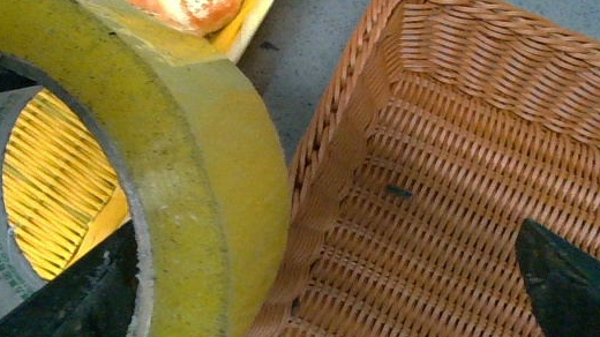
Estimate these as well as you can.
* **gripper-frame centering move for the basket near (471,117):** 4.6 inches to the right / 3.0 inches down
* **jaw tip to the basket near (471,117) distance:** 9.3 inches
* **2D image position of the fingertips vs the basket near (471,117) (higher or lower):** lower
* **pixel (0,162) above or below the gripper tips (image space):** above
